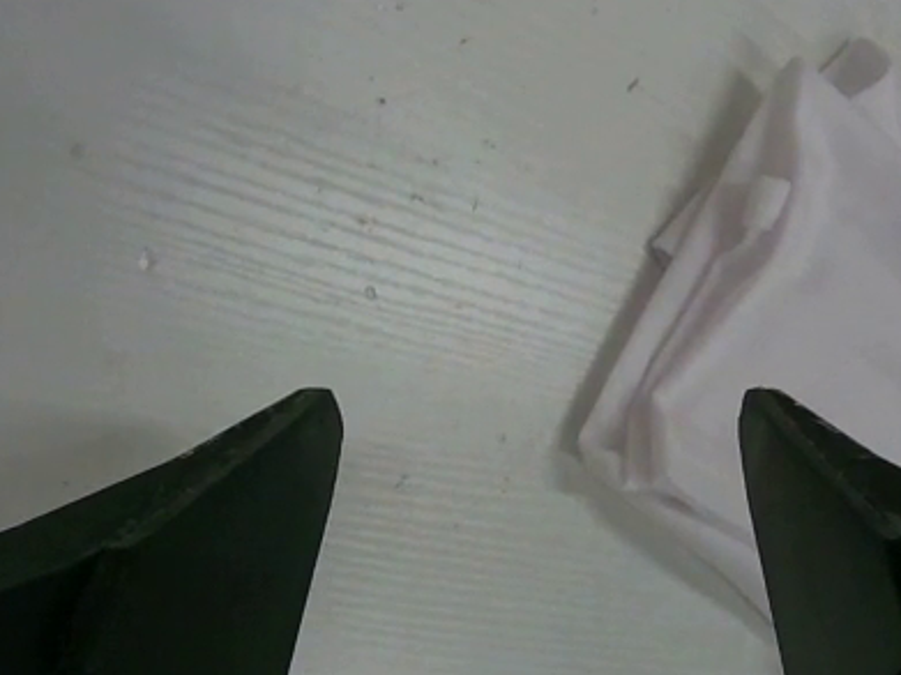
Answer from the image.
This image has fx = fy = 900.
how far from the white garment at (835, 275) are the gripper tips right now
Round it. Reply in plain English. Approximately 16 cm.
